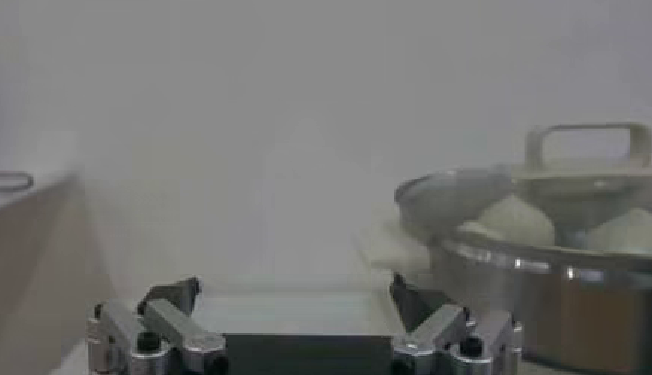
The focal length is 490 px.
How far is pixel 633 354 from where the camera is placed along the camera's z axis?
282 mm

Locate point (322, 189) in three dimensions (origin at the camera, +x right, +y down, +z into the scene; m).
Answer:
(-0.007, 0.003, 0.739)

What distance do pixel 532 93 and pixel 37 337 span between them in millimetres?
862

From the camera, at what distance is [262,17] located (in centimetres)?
71.5

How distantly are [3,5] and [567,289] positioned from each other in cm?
85.2

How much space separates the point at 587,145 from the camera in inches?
28.77

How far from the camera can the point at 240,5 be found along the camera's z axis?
71.4cm

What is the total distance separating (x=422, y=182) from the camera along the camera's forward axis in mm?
495

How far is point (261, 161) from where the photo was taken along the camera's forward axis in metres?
0.737

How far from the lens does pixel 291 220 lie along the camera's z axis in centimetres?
74.4

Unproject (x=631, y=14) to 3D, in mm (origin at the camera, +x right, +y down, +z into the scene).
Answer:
(416, -238, 707)

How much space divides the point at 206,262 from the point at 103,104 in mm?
295

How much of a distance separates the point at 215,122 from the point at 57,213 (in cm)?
30.2

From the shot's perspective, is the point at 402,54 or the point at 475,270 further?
the point at 402,54

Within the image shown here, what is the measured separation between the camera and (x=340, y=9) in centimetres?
71.3

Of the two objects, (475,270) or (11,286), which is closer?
(475,270)

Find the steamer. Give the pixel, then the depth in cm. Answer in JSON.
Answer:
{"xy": [603, 323], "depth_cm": 28.6}
